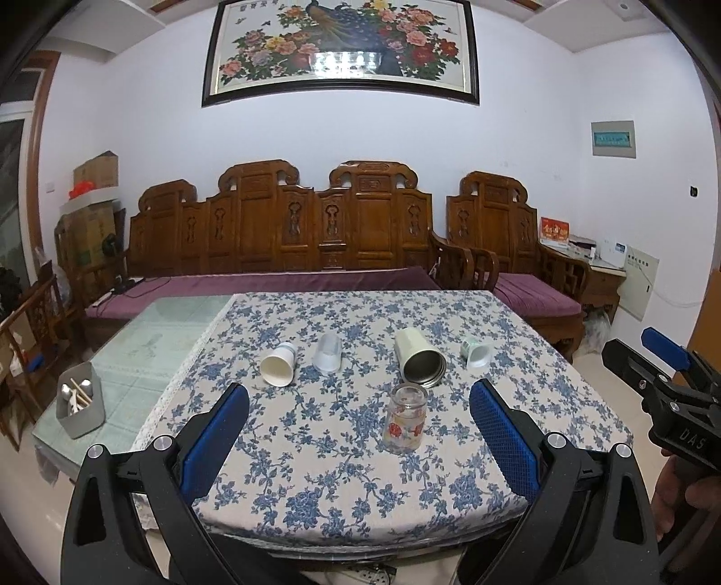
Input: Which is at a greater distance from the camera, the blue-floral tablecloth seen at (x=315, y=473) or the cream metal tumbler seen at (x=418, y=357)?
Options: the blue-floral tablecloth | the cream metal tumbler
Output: the cream metal tumbler
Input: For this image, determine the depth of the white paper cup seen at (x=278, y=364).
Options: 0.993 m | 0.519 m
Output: 0.519 m
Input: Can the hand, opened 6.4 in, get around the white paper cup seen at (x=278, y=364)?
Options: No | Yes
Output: Yes
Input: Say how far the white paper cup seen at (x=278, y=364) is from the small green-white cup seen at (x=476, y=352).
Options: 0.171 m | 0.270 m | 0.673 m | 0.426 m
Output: 0.426 m
